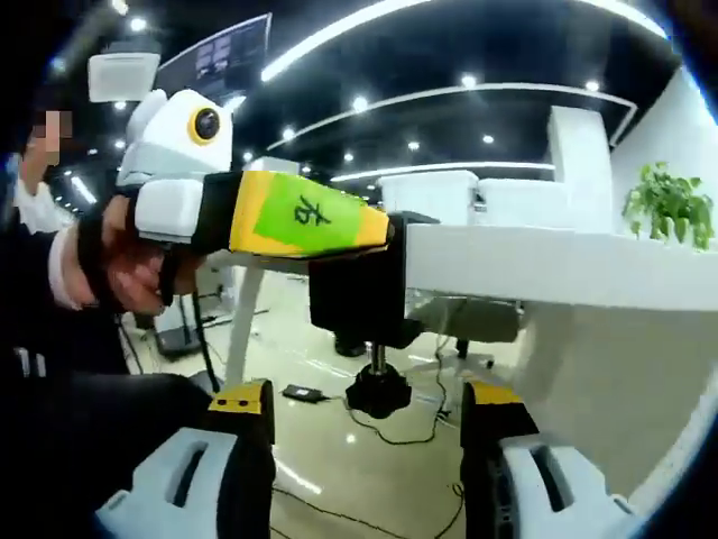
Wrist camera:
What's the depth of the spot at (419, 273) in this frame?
8.3 cm
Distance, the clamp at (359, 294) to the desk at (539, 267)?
6.7 cm
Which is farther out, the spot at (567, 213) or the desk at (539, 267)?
the spot at (567, 213)
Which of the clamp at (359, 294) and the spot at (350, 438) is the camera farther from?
the spot at (350, 438)
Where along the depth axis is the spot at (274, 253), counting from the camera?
6.3 cm
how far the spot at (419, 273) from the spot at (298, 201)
4.7 cm
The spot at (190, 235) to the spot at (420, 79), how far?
335.0 cm
